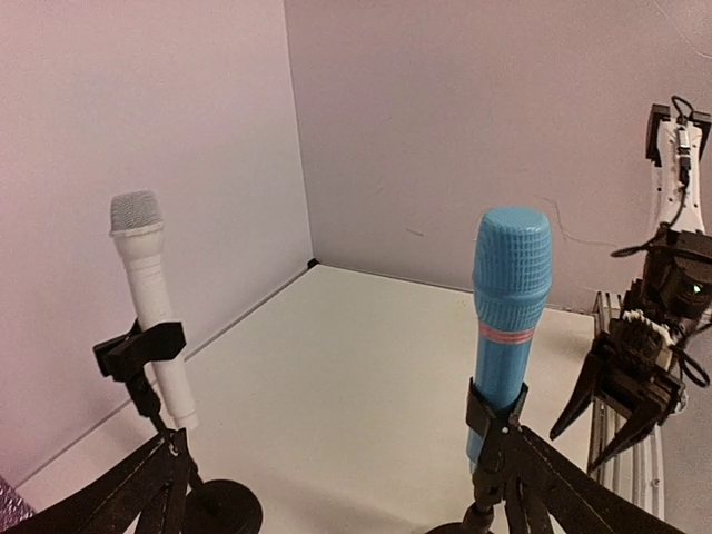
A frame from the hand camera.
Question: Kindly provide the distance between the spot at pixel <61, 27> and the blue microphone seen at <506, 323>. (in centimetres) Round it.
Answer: Approx. 68 centimetres

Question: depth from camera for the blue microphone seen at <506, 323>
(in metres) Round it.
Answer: Approx. 0.19 metres

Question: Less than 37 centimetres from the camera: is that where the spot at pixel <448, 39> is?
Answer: Nope

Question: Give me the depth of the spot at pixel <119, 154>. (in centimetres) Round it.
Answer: Approx. 54 centimetres

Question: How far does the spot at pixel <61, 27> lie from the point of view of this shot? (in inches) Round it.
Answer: Approx. 15 inches

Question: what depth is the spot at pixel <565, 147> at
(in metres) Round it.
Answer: Approx. 0.63 metres

